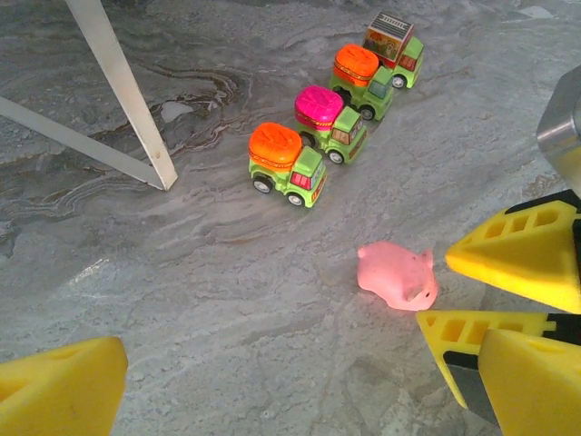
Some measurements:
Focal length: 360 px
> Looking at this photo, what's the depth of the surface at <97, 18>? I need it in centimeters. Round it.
13
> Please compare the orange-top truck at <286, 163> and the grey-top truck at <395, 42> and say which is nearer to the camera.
orange-top truck
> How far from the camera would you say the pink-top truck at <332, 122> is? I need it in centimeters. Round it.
23
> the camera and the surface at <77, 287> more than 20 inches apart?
No
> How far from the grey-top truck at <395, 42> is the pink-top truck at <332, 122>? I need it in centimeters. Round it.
9
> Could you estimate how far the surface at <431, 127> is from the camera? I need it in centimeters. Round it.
27
